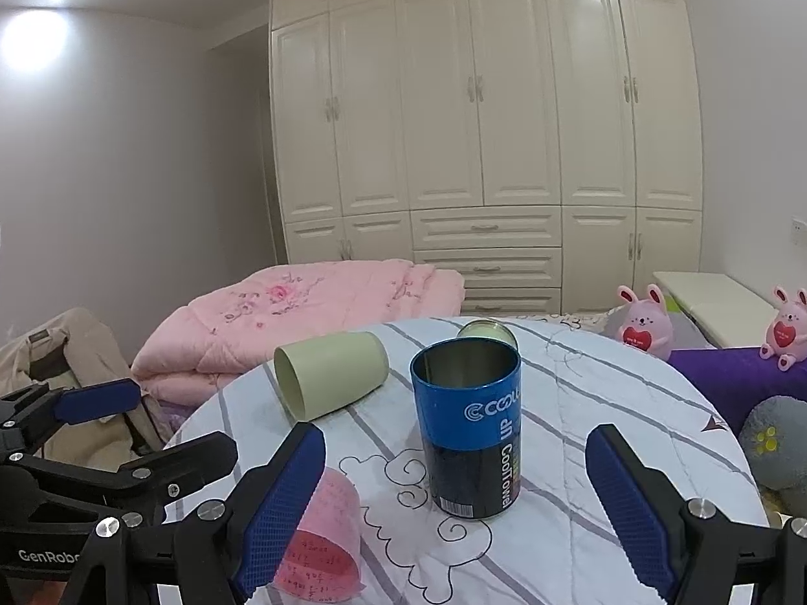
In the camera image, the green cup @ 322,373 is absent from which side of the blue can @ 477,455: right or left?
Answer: right
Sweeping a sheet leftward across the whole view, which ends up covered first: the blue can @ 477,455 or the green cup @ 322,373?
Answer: the blue can
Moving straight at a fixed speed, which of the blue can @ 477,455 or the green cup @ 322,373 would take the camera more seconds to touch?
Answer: the green cup
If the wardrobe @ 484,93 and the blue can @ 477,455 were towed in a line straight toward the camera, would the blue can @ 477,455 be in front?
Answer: yes
